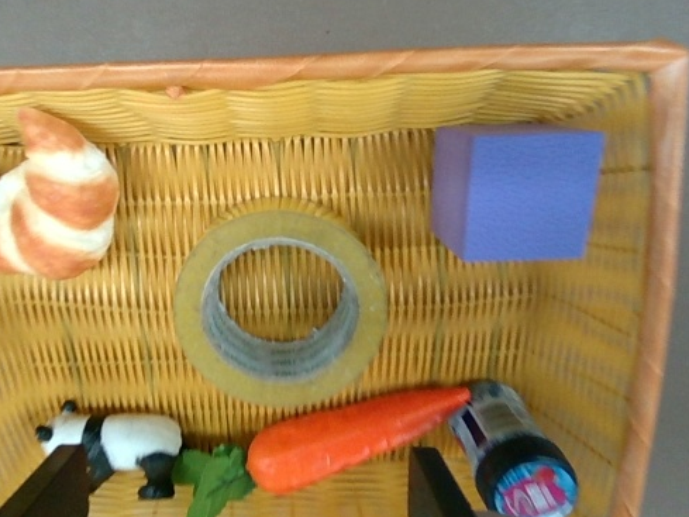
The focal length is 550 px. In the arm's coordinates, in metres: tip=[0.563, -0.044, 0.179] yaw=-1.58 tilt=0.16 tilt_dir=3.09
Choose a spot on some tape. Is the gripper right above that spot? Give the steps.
Tape: at (259, 371)
Spot straight below the gripper: (267, 300)
Gap right in the image ≈ -0.004 m
Gap up in the image ≈ -0.028 m
Image right, in the arm's axes = (cos(yaw), sin(yaw)) = (cos(-1.58), sin(-1.58)) = (-0.009, -1.000)
Image up, in the arm's axes = (-sin(yaw), cos(yaw)) = (1.000, -0.009)
Move = gap right × image right + gap up × image up = -0.004 × (-0.009, -1.000) + (-0.028) × (1.000, -0.009) = (-0.028, 0.004) m
New position = tip + move = (0.563, -0.044) + (-0.028, 0.004) = (0.535, -0.040) m
Distance to move = √((-0.028)² + 0.004²) = 0.028 m
Lined up (within 0.02 m)? 0.028 ≥ 0.02, so no
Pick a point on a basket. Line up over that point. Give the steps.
Basket: at (331, 131)
Spot straight below the gripper: (267, 300)
Gap right in the image ≈ 0.038 m
Gap up in the image ≈ 0.100 m
Image right, in the arm's axes = (cos(yaw), sin(yaw)) = (cos(-1.58), sin(-1.58)) = (-0.009, -1.000)
Image up, in the arm's axes = (-sin(yaw), cos(yaw)) = (1.000, -0.009)
Move = gap right × image right + gap up × image up = 0.038 × (-0.009, -1.000) + 0.100 × (1.000, -0.009) = (0.100, -0.039) m
New position = tip + move = (0.563, -0.044) + (0.100, -0.039) = (0.663, -0.083) m
Distance to move = √(0.100² + (-0.039)²) = 0.107 m
Already lined up (within 0.02 m)? 0.107 ≥ 0.02, so no
